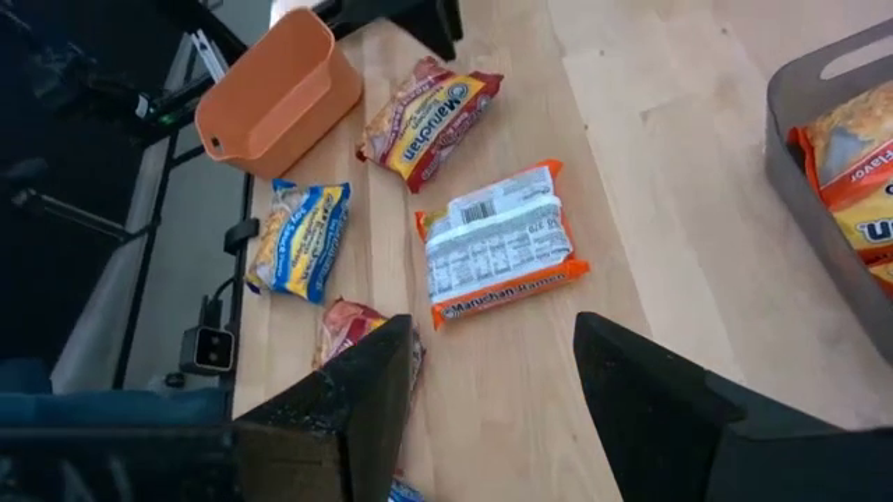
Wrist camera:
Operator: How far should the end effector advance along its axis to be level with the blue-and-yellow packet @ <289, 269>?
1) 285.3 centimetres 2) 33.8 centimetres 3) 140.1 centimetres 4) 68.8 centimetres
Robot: 2
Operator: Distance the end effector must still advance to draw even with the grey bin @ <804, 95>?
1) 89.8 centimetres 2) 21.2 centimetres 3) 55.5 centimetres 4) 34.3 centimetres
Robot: 2
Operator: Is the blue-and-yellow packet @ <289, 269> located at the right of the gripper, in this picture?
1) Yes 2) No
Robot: 2
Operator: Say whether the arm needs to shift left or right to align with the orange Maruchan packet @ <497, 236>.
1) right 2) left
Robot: 1
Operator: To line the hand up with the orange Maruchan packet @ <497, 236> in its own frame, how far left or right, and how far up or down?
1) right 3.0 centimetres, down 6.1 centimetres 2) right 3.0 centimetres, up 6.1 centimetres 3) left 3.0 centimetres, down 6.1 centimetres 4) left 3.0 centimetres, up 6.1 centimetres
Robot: 1
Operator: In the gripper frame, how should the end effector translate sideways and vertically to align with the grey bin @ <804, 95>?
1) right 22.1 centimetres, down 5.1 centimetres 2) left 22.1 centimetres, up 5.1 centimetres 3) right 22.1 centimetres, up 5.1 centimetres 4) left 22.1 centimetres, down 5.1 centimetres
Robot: 3
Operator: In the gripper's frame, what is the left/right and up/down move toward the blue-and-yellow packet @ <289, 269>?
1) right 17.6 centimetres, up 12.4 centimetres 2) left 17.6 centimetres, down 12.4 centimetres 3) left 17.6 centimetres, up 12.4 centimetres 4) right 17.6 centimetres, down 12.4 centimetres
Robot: 2
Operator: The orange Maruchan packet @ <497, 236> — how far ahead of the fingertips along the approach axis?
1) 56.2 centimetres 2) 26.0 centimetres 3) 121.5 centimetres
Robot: 2
